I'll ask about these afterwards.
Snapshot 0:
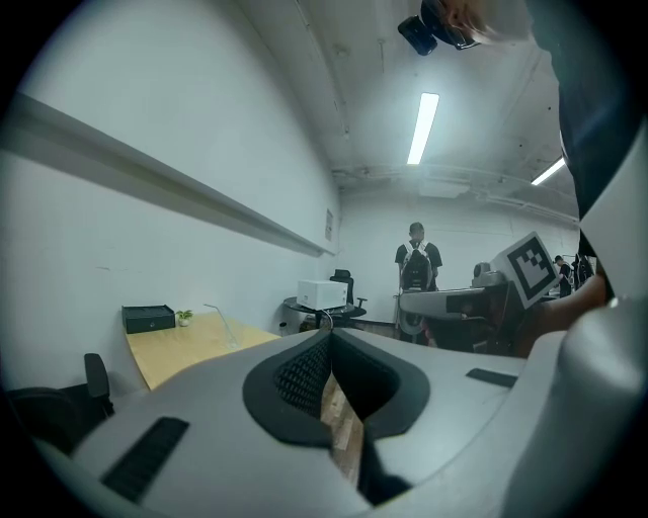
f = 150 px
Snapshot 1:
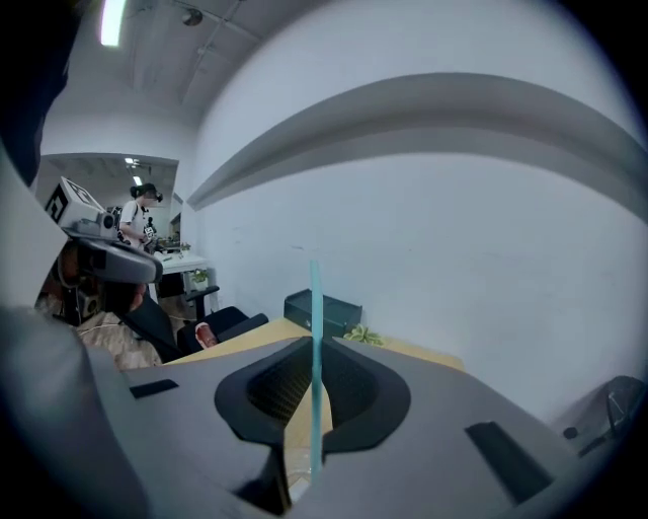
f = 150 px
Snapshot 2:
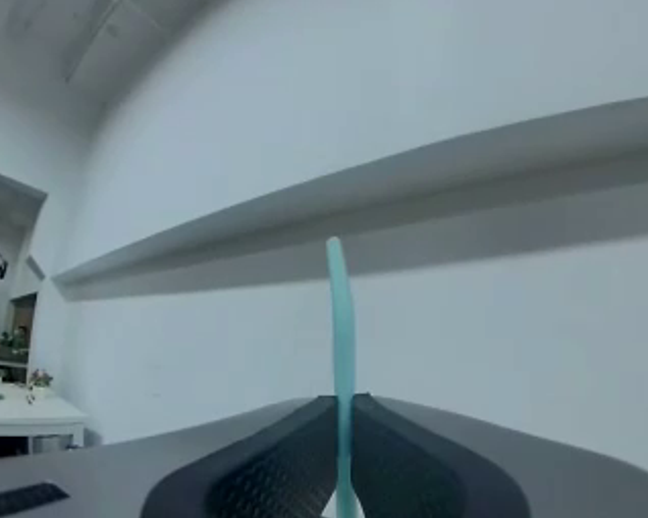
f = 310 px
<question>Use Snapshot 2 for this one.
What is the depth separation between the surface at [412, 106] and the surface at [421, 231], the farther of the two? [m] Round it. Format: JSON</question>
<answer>{"answer_m": 0.1}</answer>
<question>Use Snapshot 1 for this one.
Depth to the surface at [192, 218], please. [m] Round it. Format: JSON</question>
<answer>{"answer_m": 1.9}</answer>
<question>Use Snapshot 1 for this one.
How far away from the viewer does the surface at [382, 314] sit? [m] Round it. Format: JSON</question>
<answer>{"answer_m": 0.5}</answer>
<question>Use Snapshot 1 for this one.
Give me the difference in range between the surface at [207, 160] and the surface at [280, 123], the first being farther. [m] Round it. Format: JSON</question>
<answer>{"answer_m": 0.5}</answer>
